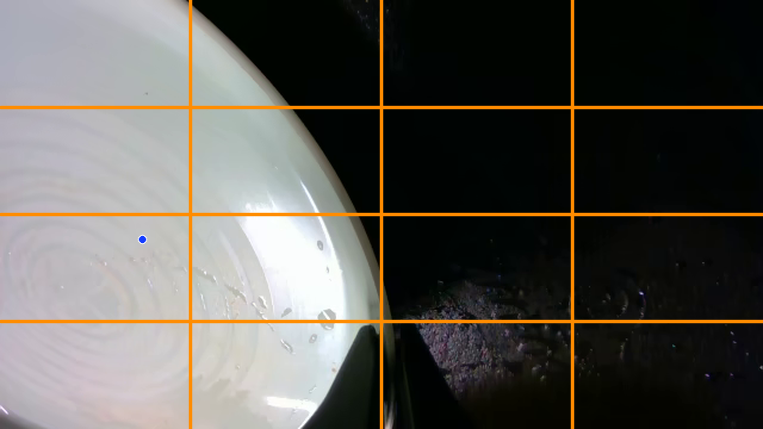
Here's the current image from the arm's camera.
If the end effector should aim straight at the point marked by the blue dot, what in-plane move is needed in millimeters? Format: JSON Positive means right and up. {"right_mm": -66, "up_mm": 20}
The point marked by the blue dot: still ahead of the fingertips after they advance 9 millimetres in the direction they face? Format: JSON {"answer": true}
